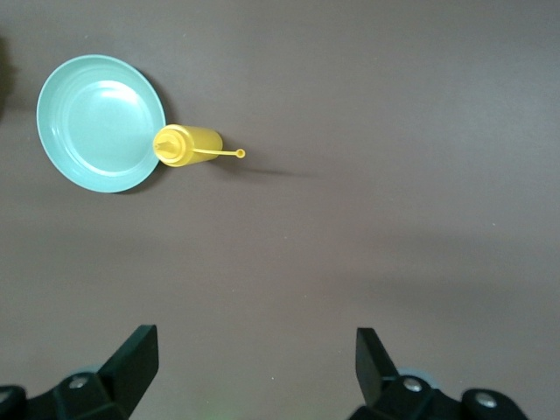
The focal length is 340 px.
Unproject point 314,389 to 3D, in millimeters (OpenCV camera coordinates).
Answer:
(58, 318, 601)

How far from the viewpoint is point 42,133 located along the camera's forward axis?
1.669ft

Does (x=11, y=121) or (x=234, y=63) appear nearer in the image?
(x=234, y=63)

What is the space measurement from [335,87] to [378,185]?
0.160 meters

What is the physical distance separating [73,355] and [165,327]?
0.627 ft

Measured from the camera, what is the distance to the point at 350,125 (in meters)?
0.501

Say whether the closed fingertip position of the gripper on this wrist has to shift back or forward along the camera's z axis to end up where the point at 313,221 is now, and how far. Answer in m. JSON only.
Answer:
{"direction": "forward", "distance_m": 0.371}

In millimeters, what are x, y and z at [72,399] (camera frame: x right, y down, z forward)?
(-61, 55, 98)

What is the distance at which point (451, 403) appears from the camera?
102 millimetres

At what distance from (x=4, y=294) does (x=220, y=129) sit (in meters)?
0.495

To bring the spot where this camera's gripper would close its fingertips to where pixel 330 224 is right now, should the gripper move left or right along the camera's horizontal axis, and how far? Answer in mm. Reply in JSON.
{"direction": "right", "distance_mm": 86}

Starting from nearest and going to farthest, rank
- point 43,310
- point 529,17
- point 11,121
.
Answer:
point 529,17 < point 11,121 < point 43,310

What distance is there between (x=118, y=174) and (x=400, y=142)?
436 millimetres

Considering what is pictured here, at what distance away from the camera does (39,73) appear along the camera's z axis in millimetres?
515

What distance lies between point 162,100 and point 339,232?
13.41 inches

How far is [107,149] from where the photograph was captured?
0.526 m

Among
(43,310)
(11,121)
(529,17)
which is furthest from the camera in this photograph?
(43,310)

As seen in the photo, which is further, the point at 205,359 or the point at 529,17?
the point at 205,359

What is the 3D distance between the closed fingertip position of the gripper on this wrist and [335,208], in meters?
0.381

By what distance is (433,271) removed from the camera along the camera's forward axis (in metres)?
0.541

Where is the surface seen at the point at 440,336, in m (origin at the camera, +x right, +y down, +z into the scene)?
(0.266, 0.210, 0.564)

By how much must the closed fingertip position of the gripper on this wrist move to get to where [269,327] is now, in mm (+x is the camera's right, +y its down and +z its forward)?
(-10, 140, 417)

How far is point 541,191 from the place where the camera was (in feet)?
1.655

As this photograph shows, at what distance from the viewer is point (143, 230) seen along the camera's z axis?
1.832 feet

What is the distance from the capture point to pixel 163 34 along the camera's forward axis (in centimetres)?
49.2

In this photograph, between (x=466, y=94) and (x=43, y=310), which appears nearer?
(x=466, y=94)

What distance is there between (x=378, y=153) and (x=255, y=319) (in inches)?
13.39
